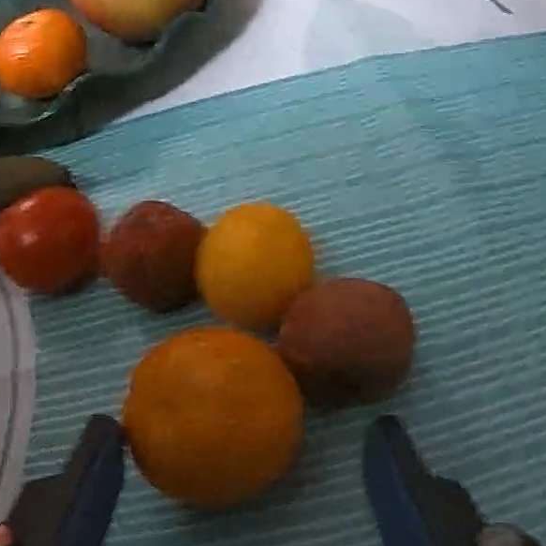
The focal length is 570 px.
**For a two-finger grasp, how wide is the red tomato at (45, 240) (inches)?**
approx. 1.3 inches

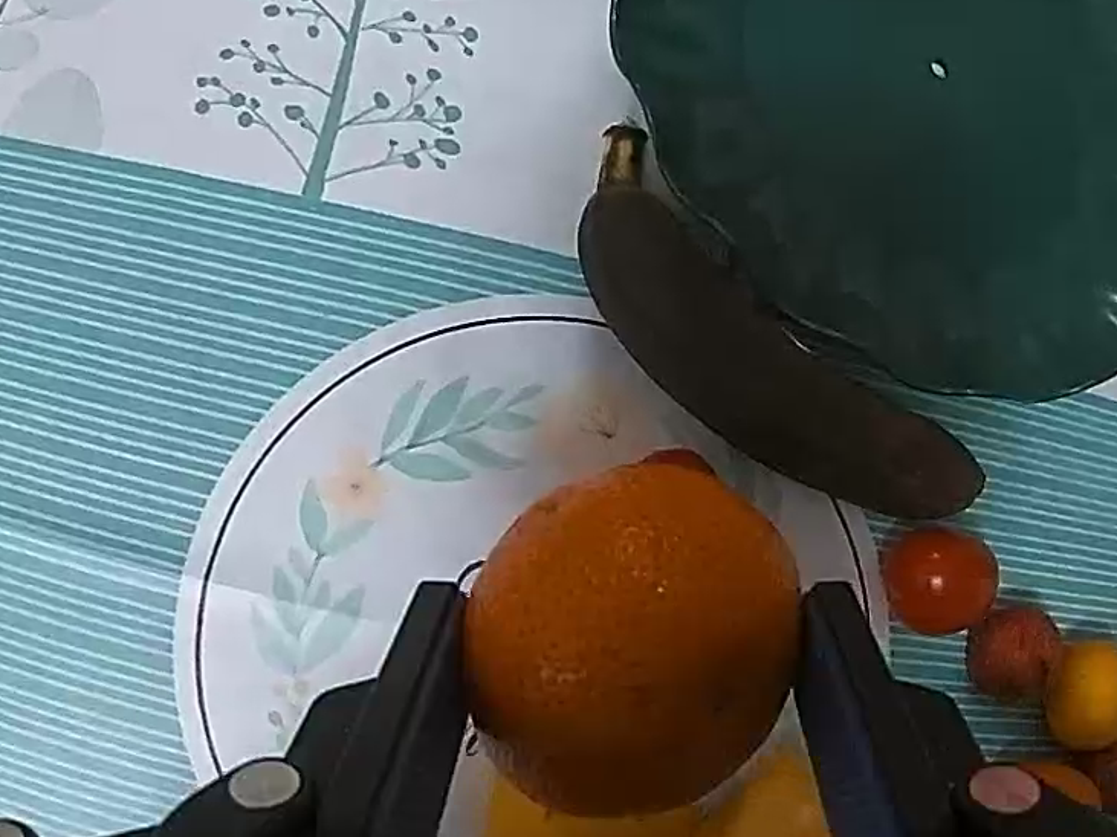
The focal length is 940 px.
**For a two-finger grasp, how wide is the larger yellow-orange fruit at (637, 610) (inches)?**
approx. 1.6 inches

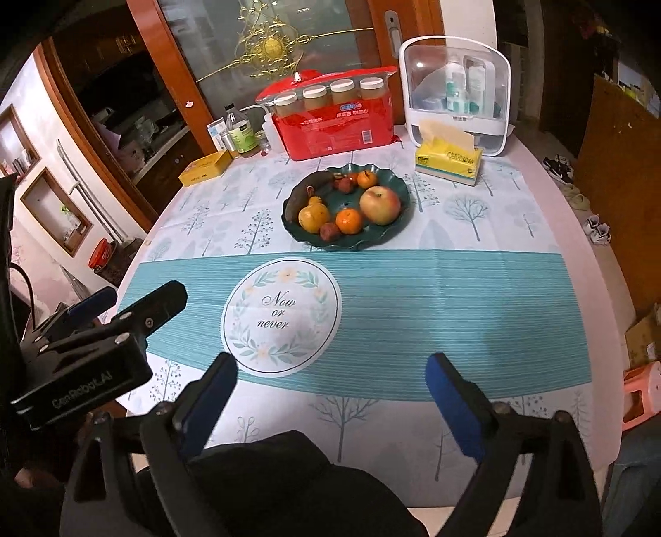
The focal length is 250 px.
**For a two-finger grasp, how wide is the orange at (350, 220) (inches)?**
approx. 1.7 inches

